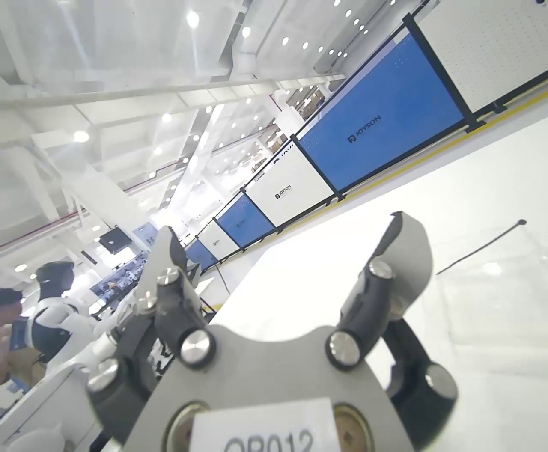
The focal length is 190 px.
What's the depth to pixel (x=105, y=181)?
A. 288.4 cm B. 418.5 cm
A. 288.4 cm
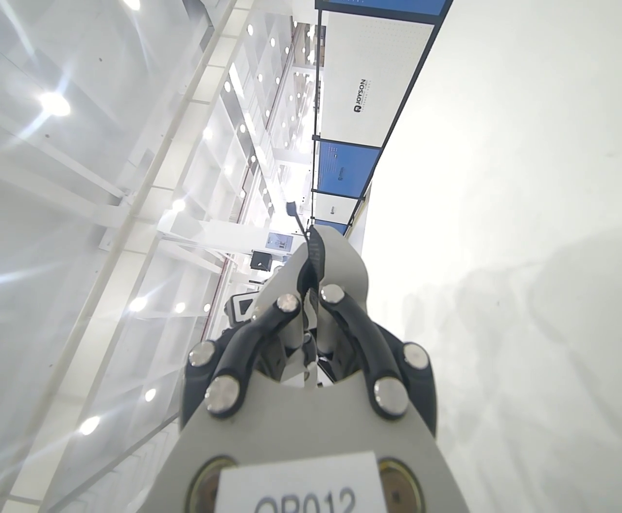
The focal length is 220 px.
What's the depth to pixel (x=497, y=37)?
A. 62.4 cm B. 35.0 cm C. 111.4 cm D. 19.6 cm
D. 19.6 cm
